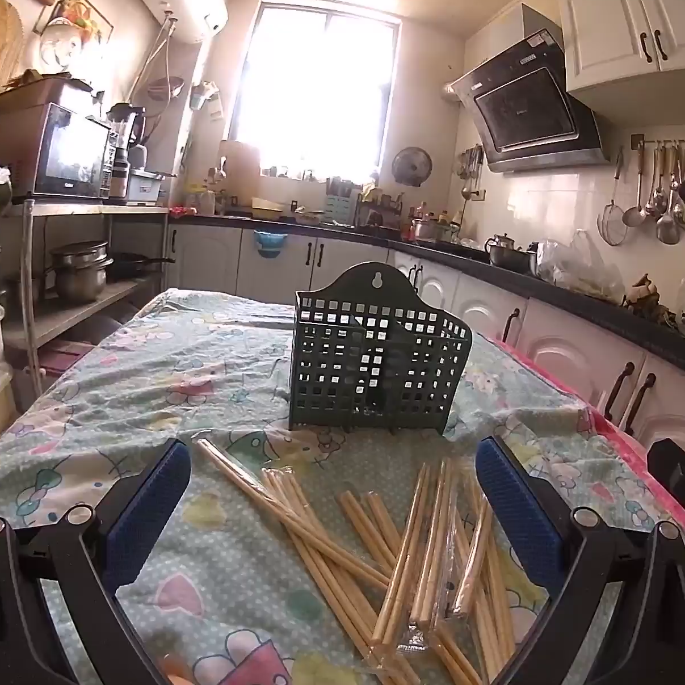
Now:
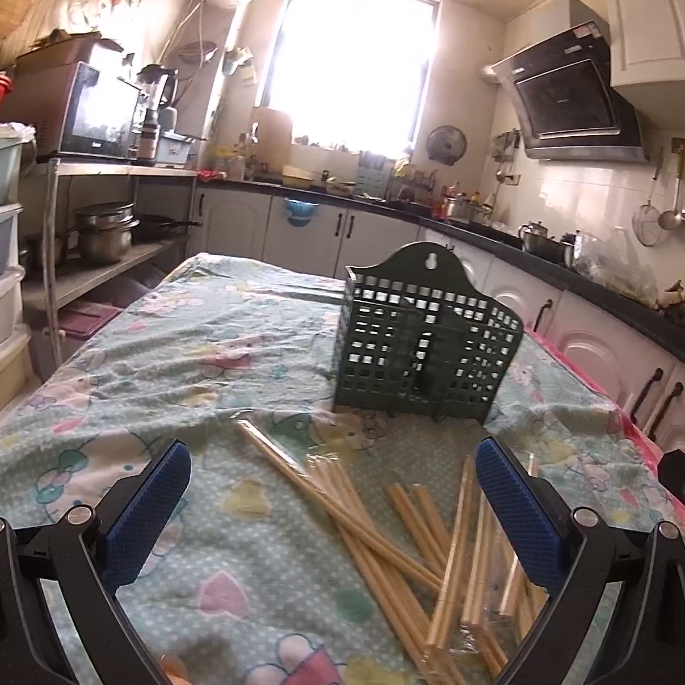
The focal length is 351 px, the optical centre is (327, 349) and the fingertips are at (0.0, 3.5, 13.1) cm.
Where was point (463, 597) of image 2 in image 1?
[413, 595]
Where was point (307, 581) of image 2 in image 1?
[258, 582]
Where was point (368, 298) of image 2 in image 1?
[316, 320]
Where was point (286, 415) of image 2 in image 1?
[243, 433]
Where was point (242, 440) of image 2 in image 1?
[202, 458]
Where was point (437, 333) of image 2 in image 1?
[389, 349]
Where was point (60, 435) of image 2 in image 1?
[37, 456]
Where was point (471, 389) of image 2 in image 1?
[427, 400]
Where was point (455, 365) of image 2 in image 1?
[405, 378]
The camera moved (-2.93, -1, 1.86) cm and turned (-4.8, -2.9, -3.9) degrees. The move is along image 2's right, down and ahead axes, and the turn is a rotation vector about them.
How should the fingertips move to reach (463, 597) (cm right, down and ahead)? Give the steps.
In image 1: (413, 595)
Lens distortion: too large to triangulate
Estimated depth ~ 15.4 cm
Right of the camera ~ 7.9 cm
Down from the camera ~ 14.3 cm
From the fingertips = (right, down, depth) - fingertips = (7.9, 14.3, 15.4) - (0.0, 3.5, 13.1) = (7.9, 10.8, 2.3) cm
Is that point where the fingertips would close? no
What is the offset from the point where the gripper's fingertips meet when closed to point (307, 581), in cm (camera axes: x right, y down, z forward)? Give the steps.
In image 1: (258, 582)
Lens distortion: large, but it mostly cancels out here
Without the rotation = (258, 582) rotated by (4.8, 2.9, 3.9) degrees = (265, 536)
Disparity in y = 536 - 581 = -45 px
Pixels from centre = 536 - 349 = 187 px
Depth = (focal length * move down - pixels from centre * move ahead) / disparity = (351 * (-1) - 187 * 1.86) / (-45) = (-351 - 347.82) / (-45) = -698.82 / (-45) = 15.5 cm
Right of the camera ~ -1.0 cm
Down from the camera ~ 12.2 cm
From the fingertips = (right, down, depth) - fingertips = (-1.0, 12.2, 15.5) - (0.0, 3.5, 13.1) = (-1.0, 8.7, 2.4) cm
Is that point where the fingertips would close? no
